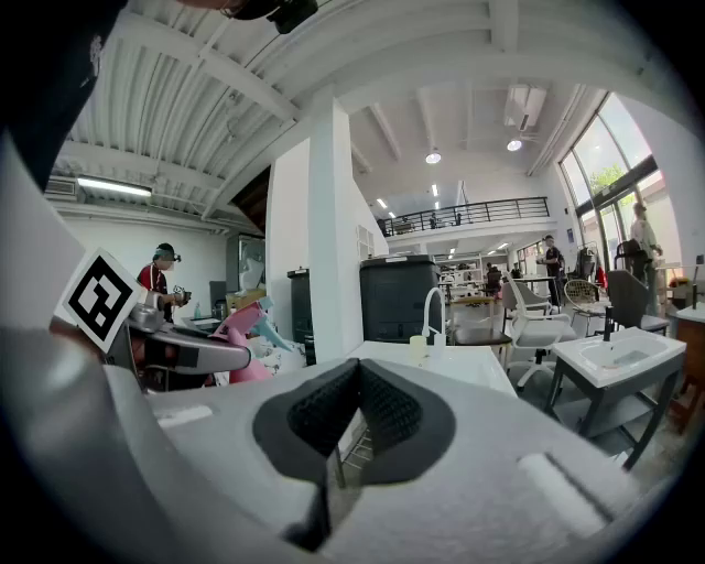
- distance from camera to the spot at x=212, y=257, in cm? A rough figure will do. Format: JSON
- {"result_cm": 318}
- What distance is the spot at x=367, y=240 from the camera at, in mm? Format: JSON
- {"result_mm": 3004}
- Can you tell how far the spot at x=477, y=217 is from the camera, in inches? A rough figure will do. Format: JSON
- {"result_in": 185}
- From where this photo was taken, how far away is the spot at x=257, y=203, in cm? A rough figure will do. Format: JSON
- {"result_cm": 254}
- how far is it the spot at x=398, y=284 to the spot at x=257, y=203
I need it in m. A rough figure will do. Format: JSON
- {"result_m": 2.85}
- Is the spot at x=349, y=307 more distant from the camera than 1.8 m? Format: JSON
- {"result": false}
